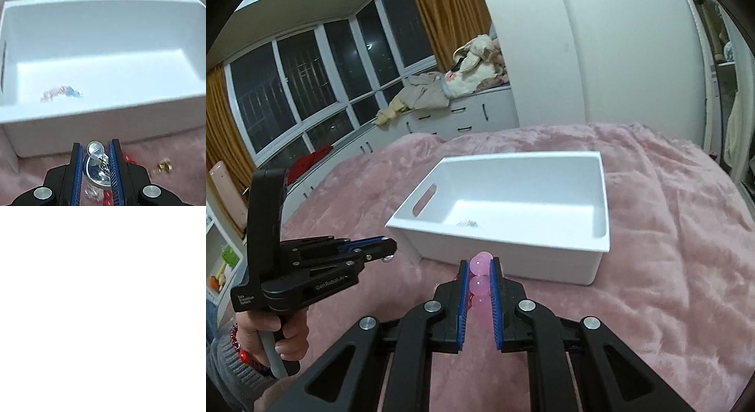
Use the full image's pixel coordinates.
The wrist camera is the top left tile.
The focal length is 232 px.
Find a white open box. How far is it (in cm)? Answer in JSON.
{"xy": [112, 129], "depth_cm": 21.9}
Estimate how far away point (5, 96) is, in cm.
23.2
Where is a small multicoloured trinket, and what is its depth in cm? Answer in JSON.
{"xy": [61, 90], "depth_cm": 30.9}
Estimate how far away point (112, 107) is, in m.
0.17
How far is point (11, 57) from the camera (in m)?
0.29
